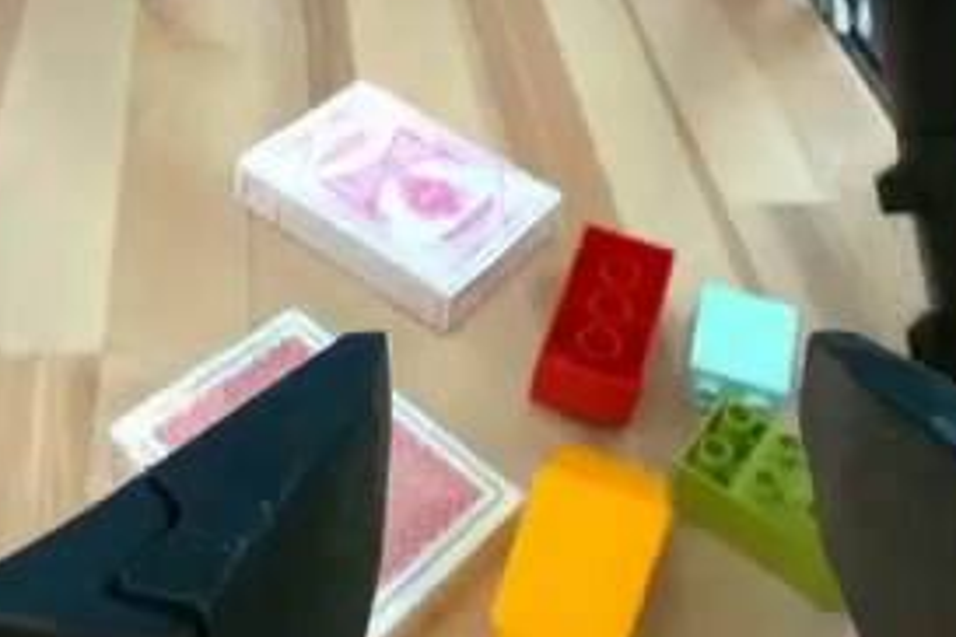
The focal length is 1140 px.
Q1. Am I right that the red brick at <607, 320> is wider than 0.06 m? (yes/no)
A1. no

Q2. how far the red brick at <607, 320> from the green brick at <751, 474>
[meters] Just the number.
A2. 0.064

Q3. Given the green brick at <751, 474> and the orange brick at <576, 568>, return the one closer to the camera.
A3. orange brick

